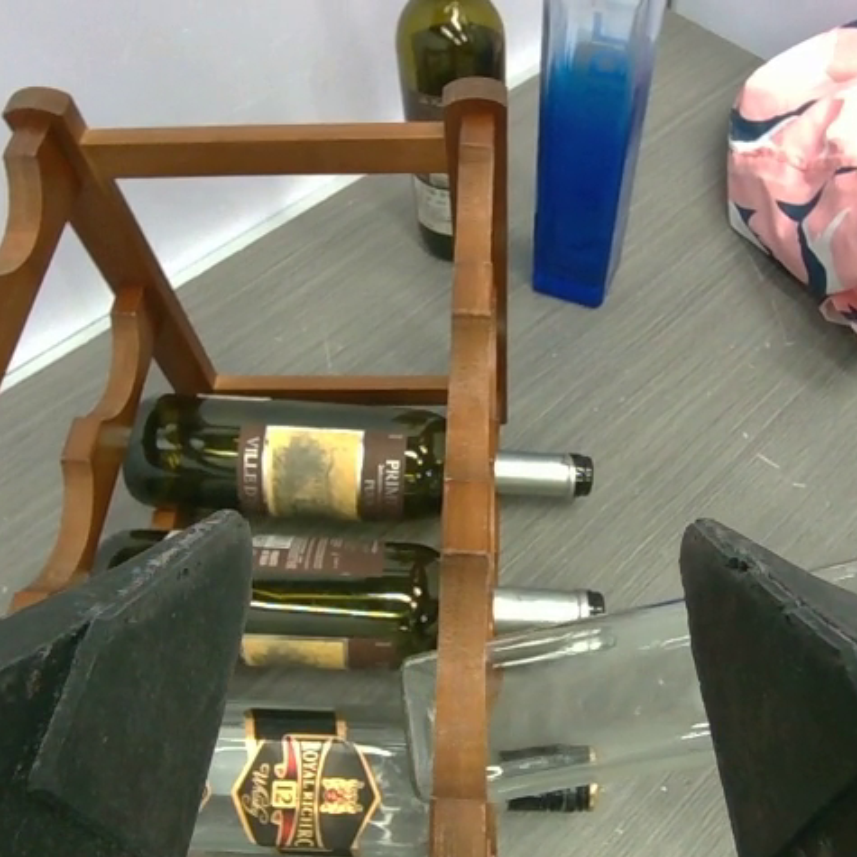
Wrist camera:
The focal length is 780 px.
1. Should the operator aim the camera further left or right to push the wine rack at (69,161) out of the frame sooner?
Right.
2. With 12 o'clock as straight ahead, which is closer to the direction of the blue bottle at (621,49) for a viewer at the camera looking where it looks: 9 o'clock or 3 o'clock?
3 o'clock.
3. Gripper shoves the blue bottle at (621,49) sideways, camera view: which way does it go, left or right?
Right.
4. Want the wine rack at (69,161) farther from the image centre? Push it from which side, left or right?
Right.
